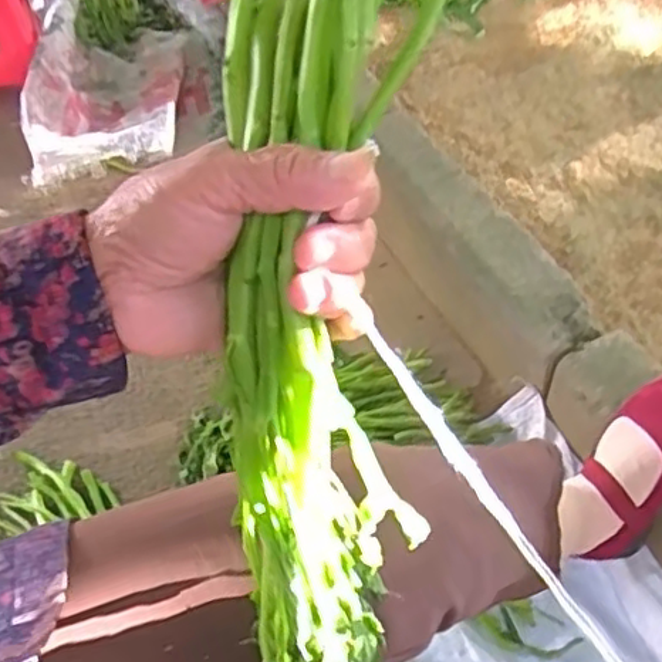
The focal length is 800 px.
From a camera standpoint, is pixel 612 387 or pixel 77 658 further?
pixel 612 387

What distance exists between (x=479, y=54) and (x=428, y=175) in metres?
0.331

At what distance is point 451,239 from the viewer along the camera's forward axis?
1032 mm

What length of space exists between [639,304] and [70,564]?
0.762 m

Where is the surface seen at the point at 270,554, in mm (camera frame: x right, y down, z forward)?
(-26, 96, 337)

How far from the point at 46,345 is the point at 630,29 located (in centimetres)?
131.1

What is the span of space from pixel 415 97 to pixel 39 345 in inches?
42.50

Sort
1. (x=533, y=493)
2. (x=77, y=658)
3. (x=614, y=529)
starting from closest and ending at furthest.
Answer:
(x=77, y=658)
(x=533, y=493)
(x=614, y=529)

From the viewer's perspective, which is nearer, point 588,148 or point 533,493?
point 533,493

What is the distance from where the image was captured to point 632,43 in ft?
4.348

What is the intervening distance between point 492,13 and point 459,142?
0.356m

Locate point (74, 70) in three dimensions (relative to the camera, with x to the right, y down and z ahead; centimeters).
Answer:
(-46.2, -46.7, 146.8)

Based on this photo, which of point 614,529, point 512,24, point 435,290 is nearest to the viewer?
point 614,529

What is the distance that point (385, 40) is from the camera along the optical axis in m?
1.389

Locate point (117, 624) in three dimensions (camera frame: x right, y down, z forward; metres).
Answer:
(-0.114, 0.156, 0.416)

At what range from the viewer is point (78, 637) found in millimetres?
408

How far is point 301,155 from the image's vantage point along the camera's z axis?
0.276m

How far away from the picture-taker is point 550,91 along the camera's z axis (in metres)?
1.249

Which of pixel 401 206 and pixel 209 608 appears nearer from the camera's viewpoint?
pixel 209 608

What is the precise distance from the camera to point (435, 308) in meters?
1.104

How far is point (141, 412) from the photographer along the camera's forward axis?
1037 millimetres

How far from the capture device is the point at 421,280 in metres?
1.128

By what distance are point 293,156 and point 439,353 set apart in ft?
2.745
